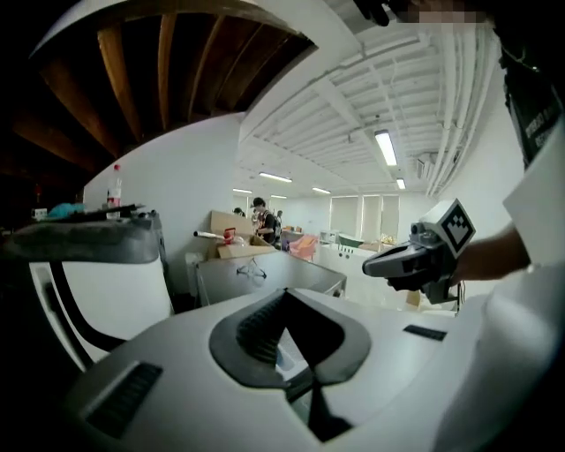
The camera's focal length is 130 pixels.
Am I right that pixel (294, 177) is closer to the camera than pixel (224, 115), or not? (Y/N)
N
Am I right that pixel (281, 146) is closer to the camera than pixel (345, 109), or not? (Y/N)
N
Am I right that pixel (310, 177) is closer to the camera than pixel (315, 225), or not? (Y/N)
Y
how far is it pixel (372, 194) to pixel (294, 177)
approx. 3.64 meters
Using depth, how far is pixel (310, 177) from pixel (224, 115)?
approx. 3.80 meters
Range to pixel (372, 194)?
approx. 5.28 meters
